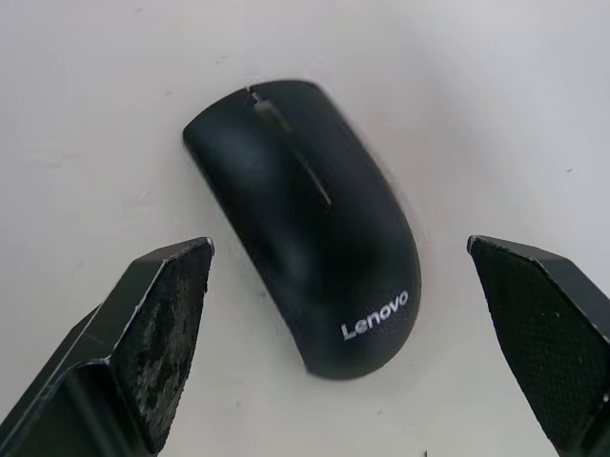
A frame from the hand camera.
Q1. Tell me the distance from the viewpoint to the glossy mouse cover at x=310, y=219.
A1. ~115 millimeters

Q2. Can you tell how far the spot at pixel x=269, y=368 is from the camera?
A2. ~117 millimeters

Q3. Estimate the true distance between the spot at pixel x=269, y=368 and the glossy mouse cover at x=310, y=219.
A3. ~49 millimeters

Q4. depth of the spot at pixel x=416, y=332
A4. ~121 millimeters

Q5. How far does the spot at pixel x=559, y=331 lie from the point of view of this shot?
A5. ~65 millimeters

